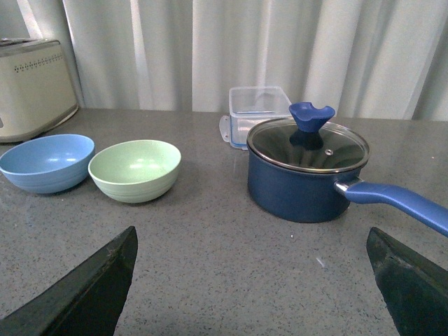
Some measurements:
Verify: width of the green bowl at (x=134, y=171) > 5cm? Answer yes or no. yes
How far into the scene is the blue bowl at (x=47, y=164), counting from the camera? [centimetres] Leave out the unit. 48.1
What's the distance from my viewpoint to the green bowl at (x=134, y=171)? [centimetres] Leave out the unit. 47.2
